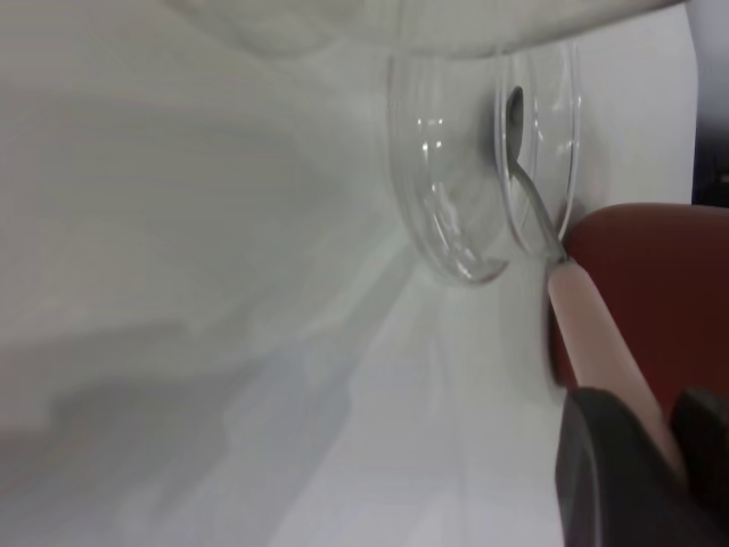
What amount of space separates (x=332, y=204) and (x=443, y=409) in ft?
0.28

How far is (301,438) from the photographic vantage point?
14.9cm

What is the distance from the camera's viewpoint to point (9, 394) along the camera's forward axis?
3.61 inches

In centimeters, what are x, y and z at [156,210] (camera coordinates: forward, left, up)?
(11.1, 3.4, 1.1)

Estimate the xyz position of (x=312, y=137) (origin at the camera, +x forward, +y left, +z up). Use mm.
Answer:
(146, 12, 30)

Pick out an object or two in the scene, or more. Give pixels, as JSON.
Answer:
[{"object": "clear cup lid", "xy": [456, 256]}, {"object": "pink spoon", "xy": [592, 331]}]

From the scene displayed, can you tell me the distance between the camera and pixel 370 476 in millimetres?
176

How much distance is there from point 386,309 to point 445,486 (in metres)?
0.07

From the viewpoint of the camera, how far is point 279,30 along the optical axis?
135 mm

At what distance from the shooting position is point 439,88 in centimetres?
19.5

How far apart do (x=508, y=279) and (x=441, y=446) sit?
7.2cm

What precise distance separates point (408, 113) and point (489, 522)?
0.15 metres

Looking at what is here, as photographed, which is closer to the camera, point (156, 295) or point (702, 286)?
point (156, 295)

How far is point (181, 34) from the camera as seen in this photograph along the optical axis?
11.4cm

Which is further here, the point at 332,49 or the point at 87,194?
the point at 332,49

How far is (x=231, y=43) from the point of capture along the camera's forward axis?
0.406ft

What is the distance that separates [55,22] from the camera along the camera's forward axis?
0.09 metres

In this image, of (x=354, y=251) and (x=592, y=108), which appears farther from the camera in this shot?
(x=592, y=108)
